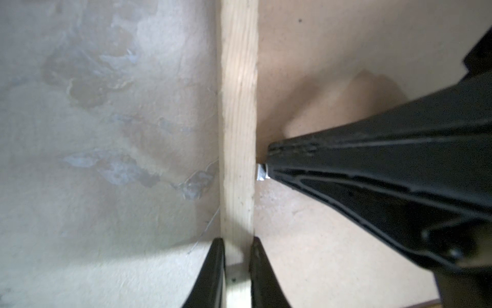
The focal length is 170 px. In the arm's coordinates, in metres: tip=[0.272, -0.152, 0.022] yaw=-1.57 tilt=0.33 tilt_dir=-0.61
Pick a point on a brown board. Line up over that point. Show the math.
Brown board: pixel (319, 52)
Where the gripper would land: (234, 248)
Gap right in the image ≈ 0.045 m
Gap up in the image ≈ 0.096 m
Image right, in the arm's axes = (cos(yaw), sin(yaw)) = (cos(-1.57), sin(-1.57)) = (0.001, -1.000)
Image up, in the arm's axes = (-sin(yaw), cos(yaw)) = (1.000, 0.001)
Move = gap right × image right + gap up × image up = 0.045 × (0.001, -1.000) + 0.096 × (1.000, 0.001) = (0.096, -0.045) m
New position = tip + move = (0.272, -0.152) + (0.096, -0.045) = (0.368, -0.197) m
Distance to move = √(0.096² + (-0.045)²) = 0.106 m
Lined up before the move (within 0.02 m)? 0.106 ≥ 0.02, so no
